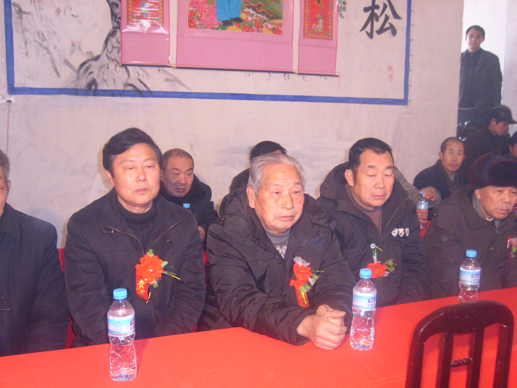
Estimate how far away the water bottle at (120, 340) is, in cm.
124.0
